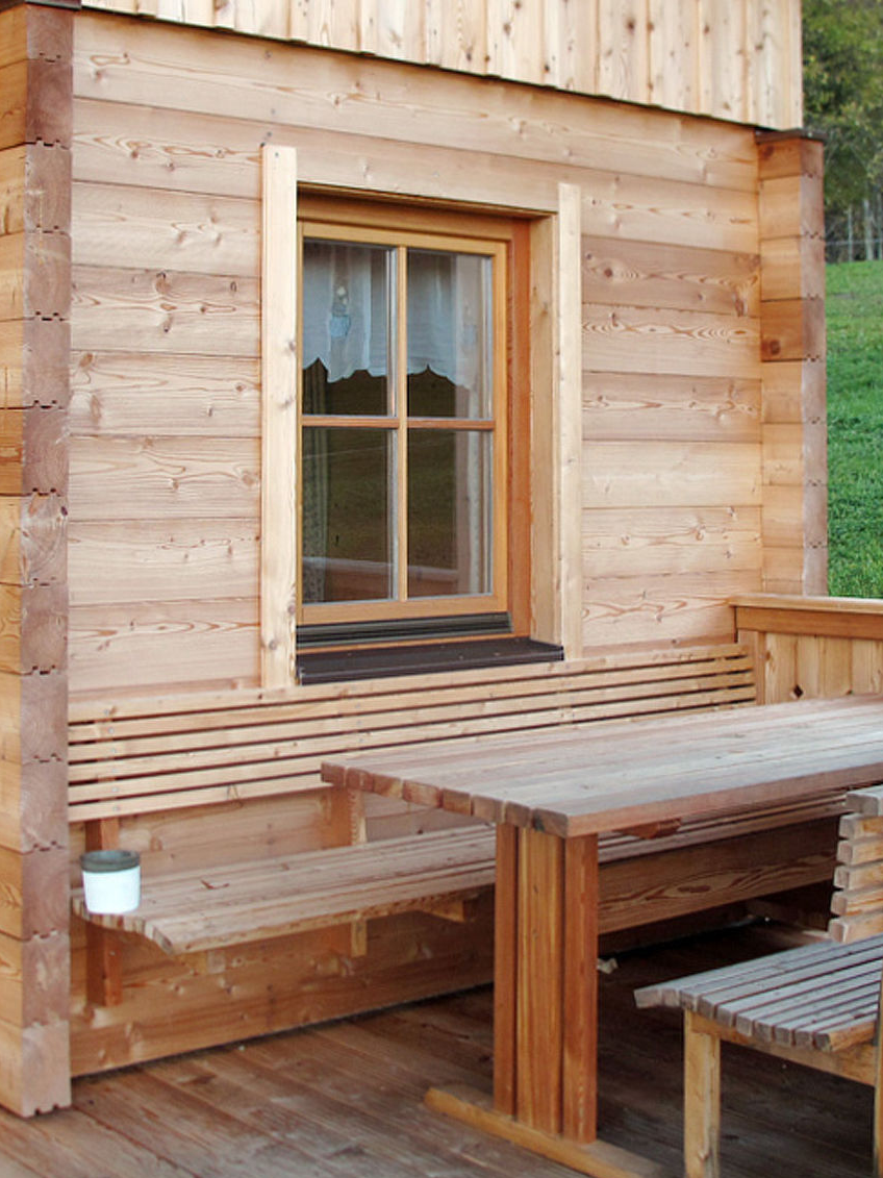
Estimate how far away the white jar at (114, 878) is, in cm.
356.4
